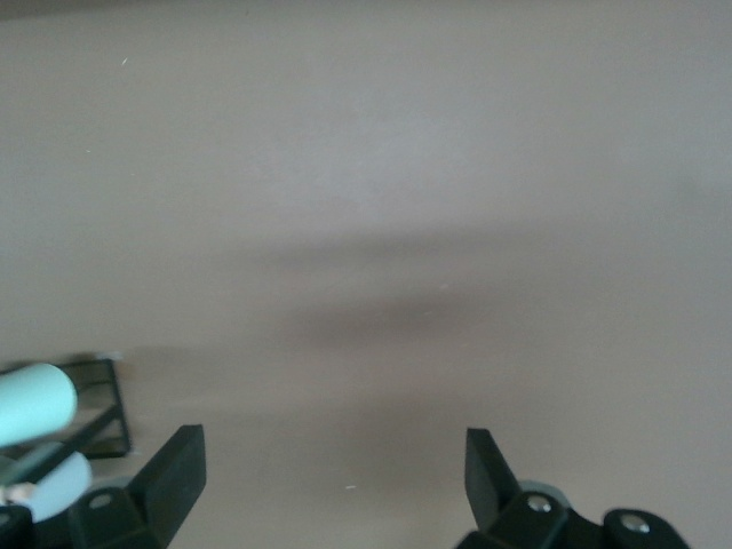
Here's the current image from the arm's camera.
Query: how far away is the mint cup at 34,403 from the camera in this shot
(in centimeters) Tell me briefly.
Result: The mint cup at 34,403 lies at roughly 44cm from the camera.
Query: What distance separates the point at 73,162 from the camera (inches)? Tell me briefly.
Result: In camera coordinates, the point at 73,162 has a depth of 20in.
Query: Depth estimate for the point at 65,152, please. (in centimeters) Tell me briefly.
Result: The camera sees the point at 65,152 at a depth of 51cm.
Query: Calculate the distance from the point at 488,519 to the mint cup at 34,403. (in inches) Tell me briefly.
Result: The mint cup at 34,403 lies at a distance from the point at 488,519 of about 19in.
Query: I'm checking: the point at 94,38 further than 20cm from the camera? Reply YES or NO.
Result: YES
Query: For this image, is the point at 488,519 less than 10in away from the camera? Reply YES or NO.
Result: YES
